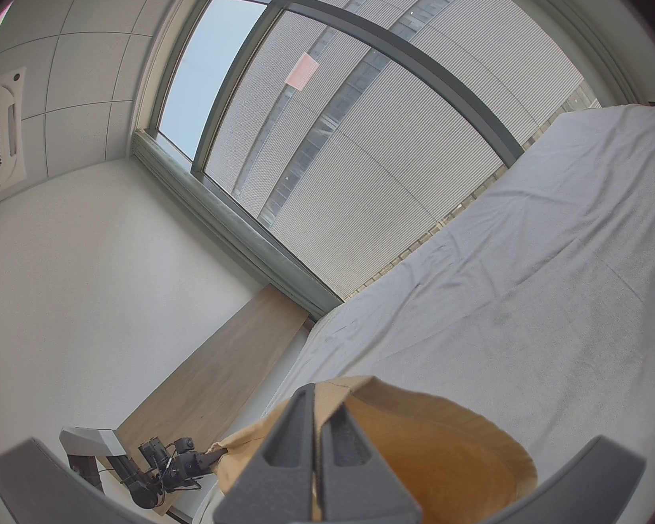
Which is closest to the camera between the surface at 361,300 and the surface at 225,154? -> surface at 361,300
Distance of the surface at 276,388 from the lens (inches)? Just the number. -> 41.2
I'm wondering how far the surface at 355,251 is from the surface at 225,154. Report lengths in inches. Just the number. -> 47.8
